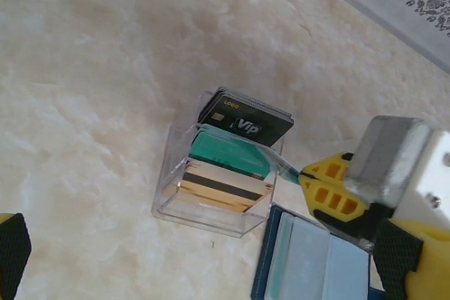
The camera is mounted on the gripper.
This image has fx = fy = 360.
If we only count the gripper's forward direction, how far is the teal credit card at <216, 146> from the fingertips? Reply in plain English.

Ignoring sideways offset, the teal credit card at <216, 146> is ahead of the fingertips along the tool axis by 8.5 in.

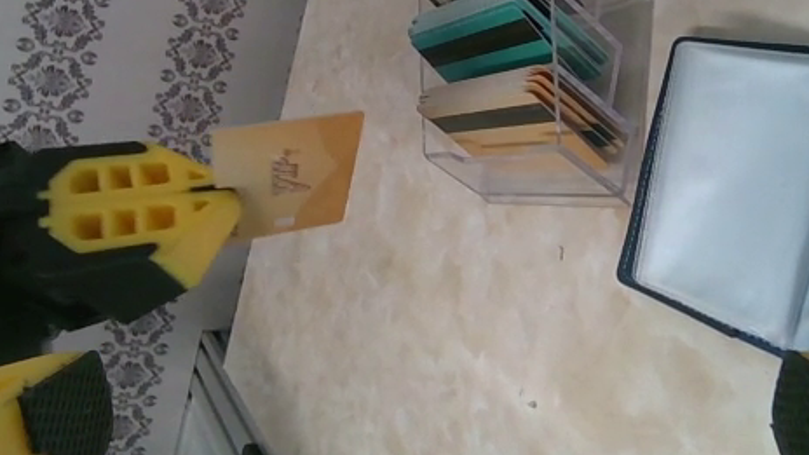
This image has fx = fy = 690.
If we only count the gripper's forward direction, how far is the tan card at <290, 168> from the fingertips? Reply in plain English.

Ignoring sideways offset, the tan card at <290, 168> is ahead of the fingertips along the tool axis by 6.6 in.

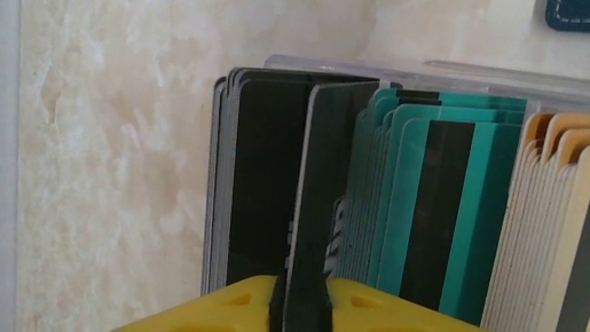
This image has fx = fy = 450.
If we only count the gripper's forward direction, how far is the card holder at <584, 8> from the fingertips? Reply in plain English.

Ignoring sideways offset, the card holder at <584, 8> is ahead of the fingertips along the tool axis by 2.3 in.

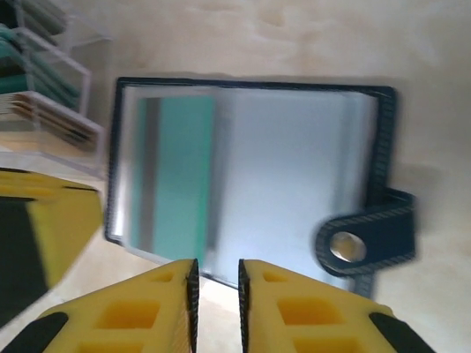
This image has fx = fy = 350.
If we only count the gripper's forward direction, how far is the card holder at <364, 238> from the fingertips? Reply in plain English.

Ignoring sideways offset, the card holder at <364, 238> is ahead of the fingertips along the tool axis by 1.0 in.

